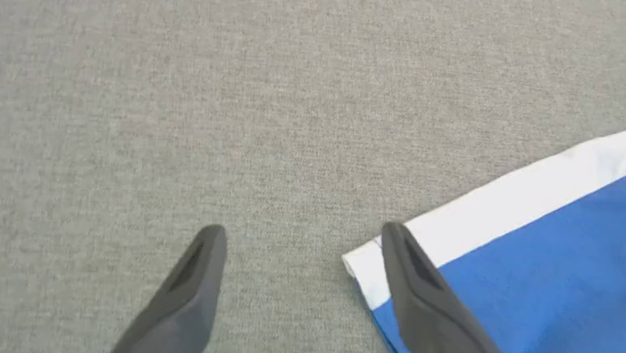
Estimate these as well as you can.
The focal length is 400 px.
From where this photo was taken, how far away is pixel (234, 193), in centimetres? Around 16.9 cm
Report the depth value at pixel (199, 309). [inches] Around 3.2 in
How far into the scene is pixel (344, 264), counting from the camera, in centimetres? Around 16.7 cm
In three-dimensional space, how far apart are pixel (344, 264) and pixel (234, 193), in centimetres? Around 5.6 cm
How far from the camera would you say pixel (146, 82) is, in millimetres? Around 180 mm
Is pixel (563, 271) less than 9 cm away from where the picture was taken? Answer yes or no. No
